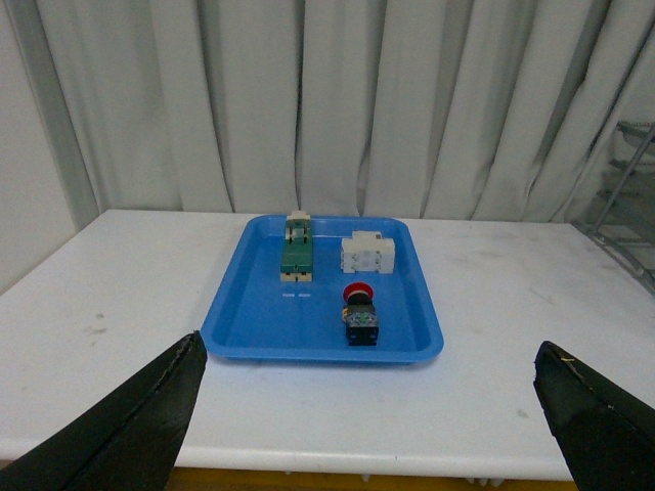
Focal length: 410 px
how far to the blue tray @ (267, 327) from the fingertips
(Unit: inches) Tell me briefly.
I'd put it at 16.0 inches.
